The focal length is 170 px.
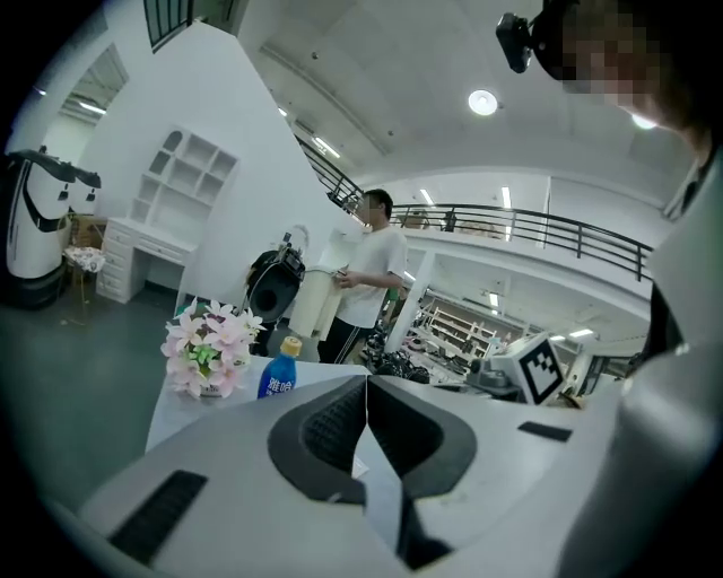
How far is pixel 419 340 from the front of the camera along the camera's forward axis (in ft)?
11.495

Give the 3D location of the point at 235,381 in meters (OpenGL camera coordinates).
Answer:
(-0.245, -0.174, -0.255)

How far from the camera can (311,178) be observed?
7.630 ft

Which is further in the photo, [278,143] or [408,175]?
[408,175]

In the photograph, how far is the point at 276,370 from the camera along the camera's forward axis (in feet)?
0.805

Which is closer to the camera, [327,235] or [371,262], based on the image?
[371,262]

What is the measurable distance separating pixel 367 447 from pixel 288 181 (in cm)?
287.7

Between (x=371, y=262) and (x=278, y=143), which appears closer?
(x=371, y=262)

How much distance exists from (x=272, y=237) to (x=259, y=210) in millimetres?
425

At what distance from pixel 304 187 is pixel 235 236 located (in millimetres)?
1237

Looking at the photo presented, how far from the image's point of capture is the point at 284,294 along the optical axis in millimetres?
1351

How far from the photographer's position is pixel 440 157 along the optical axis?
389.0 centimetres

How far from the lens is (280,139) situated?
178.3 cm

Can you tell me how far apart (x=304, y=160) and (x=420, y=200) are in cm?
606.3

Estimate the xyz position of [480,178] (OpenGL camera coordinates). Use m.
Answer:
(3.614, 3.463, -4.166)

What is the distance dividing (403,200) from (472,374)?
8.540m

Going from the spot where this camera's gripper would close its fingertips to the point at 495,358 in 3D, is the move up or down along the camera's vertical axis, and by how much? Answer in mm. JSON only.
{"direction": "down", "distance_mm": 23}

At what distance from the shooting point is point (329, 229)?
285.4 centimetres

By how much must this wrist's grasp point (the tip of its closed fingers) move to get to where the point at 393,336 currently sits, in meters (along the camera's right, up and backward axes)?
(0.598, -0.945, -3.367)

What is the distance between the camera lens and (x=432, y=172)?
164.39 inches

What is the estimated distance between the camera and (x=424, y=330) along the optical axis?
329.9cm

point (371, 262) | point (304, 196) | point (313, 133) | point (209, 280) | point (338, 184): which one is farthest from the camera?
point (313, 133)

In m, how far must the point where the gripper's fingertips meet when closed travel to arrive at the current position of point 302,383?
0.523

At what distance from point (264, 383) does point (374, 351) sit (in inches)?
111.99

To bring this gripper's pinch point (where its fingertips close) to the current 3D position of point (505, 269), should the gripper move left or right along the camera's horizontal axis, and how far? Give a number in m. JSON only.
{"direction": "right", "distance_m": 2.467}

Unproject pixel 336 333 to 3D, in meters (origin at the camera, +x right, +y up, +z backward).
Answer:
(-0.212, -0.327, -1.228)

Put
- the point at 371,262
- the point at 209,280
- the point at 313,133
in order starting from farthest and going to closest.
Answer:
the point at 313,133 > the point at 209,280 > the point at 371,262
